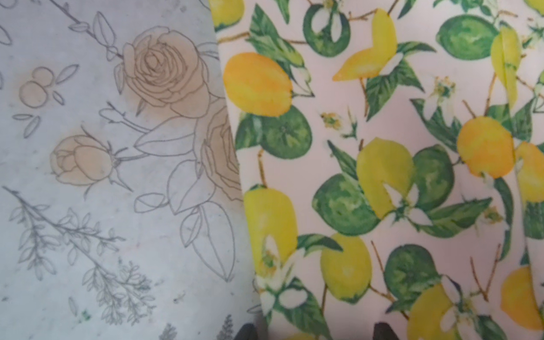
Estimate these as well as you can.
Measured from the camera, the lemon-print skirt seen at (466, 127) is 0.10 m away.
As the crow flies, pixel (312, 263) to pixel (388, 68) is 0.07 m.
The camera is separated from pixel (312, 263) by 0.10 m.
The z-distance from the camera to pixel (299, 248) is 0.10 m.
